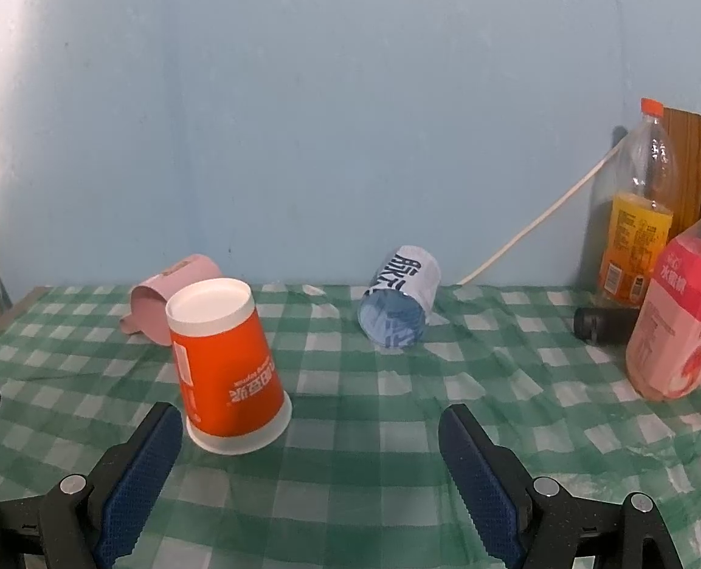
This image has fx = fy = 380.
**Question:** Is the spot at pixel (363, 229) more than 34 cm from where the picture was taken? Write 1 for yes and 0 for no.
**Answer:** 1

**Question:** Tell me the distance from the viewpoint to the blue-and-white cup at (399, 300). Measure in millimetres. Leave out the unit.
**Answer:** 339

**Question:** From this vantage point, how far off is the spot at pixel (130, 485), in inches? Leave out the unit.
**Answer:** 2.6

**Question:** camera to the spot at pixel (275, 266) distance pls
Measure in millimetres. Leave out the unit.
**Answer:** 485

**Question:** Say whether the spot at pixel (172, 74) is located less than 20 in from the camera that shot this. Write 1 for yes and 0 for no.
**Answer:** 1

